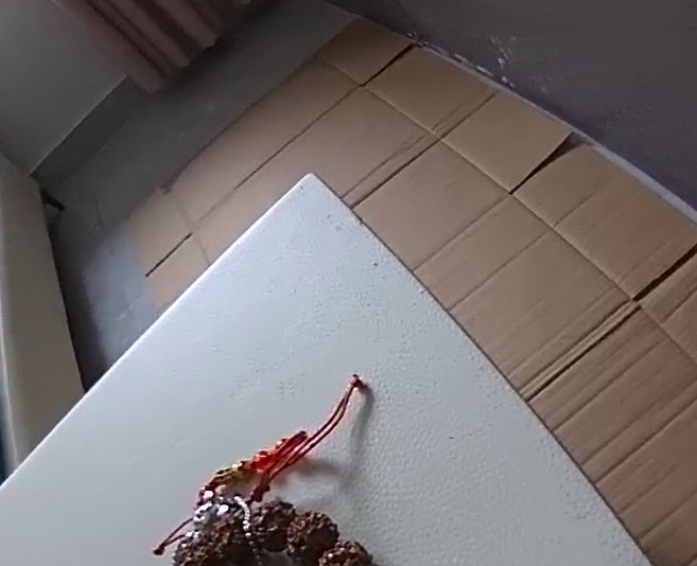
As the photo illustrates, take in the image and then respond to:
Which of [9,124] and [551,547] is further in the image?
[9,124]

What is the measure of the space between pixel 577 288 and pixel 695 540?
0.32 m

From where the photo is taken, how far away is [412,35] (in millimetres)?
1168

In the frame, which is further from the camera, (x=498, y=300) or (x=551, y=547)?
(x=498, y=300)

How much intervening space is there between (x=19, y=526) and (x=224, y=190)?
967 mm

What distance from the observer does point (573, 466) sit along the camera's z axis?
0.606 ft

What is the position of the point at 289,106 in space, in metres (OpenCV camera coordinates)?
(-0.112, -0.359, 1.282)

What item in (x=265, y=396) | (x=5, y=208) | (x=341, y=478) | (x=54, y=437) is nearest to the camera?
(x=341, y=478)

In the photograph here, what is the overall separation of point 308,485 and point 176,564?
62 mm

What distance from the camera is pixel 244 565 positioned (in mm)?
219

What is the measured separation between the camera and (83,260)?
4.584 feet

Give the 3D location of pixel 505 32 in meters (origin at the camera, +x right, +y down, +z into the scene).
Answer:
(0.213, -0.350, 0.833)

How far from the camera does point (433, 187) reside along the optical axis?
0.94 metres

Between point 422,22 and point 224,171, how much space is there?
0.48 m

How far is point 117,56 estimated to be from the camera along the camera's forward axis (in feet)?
4.78

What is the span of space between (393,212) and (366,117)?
0.26 metres

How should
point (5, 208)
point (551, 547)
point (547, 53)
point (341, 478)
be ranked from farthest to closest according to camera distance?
point (5, 208) > point (547, 53) > point (341, 478) > point (551, 547)

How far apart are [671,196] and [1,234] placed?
1.10m

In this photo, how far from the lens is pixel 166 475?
10.91 inches

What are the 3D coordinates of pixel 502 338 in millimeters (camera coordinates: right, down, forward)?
(177, 60, 741)

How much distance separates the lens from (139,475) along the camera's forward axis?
0.29 meters

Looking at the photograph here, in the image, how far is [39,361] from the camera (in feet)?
2.92

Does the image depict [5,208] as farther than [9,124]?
No
